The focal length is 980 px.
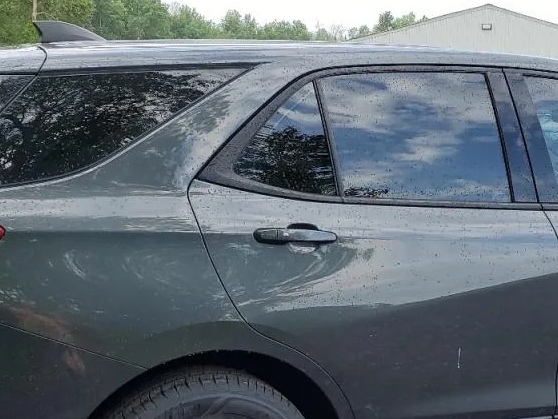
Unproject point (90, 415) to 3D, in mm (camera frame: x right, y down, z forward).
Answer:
(-515, 568, 2731)

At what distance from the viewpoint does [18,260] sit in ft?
8.72

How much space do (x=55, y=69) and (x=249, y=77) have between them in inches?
21.9

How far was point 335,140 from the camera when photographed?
3.10 meters

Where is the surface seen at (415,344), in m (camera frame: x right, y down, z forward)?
(0.42, 0.42, 3.01)

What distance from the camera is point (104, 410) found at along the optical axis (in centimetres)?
278

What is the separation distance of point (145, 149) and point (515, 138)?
127 cm

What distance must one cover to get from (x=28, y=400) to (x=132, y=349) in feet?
0.97

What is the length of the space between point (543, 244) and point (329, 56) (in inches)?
36.7

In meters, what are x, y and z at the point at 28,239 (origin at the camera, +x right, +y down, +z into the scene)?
(-0.65, 0.08, 2.67)

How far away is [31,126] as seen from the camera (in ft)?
9.33

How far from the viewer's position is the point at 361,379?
117 inches

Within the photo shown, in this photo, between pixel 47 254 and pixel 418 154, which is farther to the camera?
pixel 418 154

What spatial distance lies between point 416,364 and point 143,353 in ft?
2.81

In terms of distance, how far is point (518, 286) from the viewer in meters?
3.12

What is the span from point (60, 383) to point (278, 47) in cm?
128

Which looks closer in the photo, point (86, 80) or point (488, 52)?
point (86, 80)

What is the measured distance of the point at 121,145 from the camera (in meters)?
2.88

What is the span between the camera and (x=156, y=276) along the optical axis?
2745 mm

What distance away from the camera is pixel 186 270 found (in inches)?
109
